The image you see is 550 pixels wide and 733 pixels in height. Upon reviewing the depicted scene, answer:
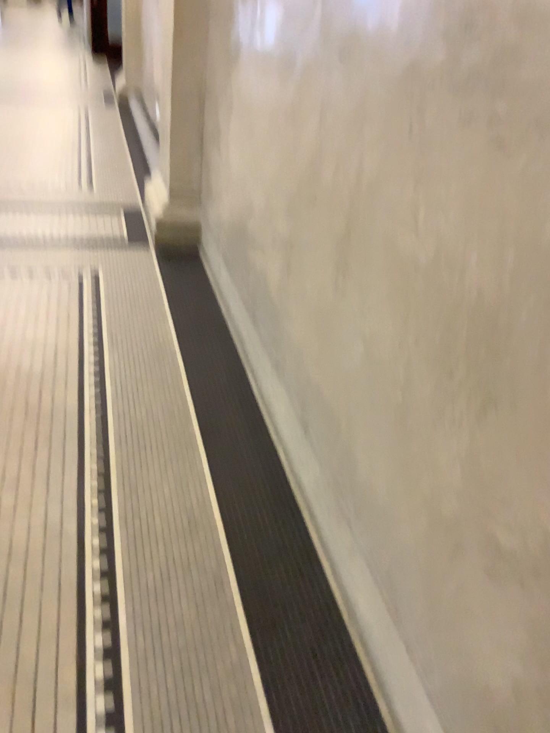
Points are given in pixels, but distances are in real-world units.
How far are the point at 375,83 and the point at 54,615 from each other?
1504mm

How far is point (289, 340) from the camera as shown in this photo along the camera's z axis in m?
2.02

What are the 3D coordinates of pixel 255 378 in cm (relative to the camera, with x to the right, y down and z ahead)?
(-9, 6, 248)

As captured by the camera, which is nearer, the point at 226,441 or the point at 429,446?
the point at 429,446

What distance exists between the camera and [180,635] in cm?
154

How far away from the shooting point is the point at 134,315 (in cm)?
296

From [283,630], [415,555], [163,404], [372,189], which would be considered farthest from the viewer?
[163,404]

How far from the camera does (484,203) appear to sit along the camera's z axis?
39.1 inches

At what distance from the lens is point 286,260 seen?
6.61 ft

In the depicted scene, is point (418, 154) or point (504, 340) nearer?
point (504, 340)

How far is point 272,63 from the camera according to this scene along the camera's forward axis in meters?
2.08

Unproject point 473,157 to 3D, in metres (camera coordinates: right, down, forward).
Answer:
(0.33, -0.35, 1.02)

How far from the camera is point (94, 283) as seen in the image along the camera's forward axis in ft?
10.6

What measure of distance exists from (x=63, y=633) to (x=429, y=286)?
47.8 inches

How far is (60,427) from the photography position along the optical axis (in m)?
2.18

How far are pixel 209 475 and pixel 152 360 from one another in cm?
76

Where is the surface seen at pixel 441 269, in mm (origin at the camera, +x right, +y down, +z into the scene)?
(305, -176, 1123)

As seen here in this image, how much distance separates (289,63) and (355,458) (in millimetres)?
1254

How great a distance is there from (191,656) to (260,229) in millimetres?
1477

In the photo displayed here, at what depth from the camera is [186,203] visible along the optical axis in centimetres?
358

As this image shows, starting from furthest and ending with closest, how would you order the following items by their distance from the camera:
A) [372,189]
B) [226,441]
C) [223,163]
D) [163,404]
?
[223,163] → [163,404] → [226,441] → [372,189]

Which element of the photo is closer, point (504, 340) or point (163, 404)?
point (504, 340)

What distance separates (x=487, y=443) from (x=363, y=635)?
77 centimetres
